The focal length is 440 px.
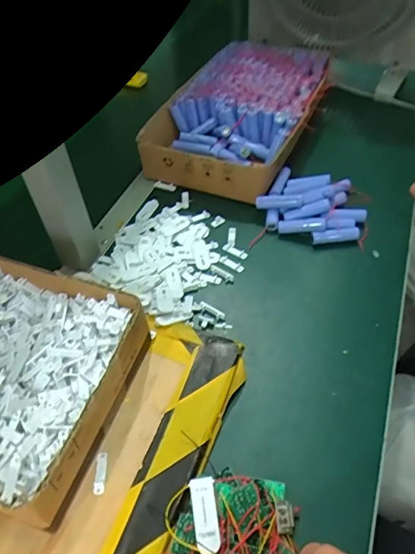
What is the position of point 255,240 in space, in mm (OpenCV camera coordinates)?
(66, -50, 614)

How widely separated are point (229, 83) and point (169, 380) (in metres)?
0.562

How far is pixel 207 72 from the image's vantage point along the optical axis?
2.685ft

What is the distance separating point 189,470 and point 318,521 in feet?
0.405

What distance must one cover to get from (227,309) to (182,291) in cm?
6.3

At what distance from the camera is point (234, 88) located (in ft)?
2.552

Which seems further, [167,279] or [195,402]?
[167,279]

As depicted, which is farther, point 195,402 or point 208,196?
point 208,196

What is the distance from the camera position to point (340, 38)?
36.02 inches

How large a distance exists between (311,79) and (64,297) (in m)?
0.576

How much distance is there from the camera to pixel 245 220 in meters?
0.650

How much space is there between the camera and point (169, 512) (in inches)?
15.01

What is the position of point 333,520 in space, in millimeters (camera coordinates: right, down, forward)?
(112, 216, 394)

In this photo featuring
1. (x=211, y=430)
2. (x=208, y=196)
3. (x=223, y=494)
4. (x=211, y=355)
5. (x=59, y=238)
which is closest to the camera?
(x=223, y=494)

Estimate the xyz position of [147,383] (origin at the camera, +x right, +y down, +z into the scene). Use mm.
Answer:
(-63, 113, 471)

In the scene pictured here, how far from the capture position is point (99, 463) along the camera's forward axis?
1.368ft

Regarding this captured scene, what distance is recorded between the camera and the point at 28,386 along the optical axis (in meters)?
0.435

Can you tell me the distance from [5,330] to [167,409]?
0.195m

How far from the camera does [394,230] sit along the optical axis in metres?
0.682

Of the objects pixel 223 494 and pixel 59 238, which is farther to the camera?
pixel 59 238

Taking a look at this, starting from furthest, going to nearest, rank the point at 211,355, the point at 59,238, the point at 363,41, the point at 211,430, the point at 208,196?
the point at 363,41 → the point at 208,196 → the point at 59,238 → the point at 211,355 → the point at 211,430

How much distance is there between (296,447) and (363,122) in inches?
25.83

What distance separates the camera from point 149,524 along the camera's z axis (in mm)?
386
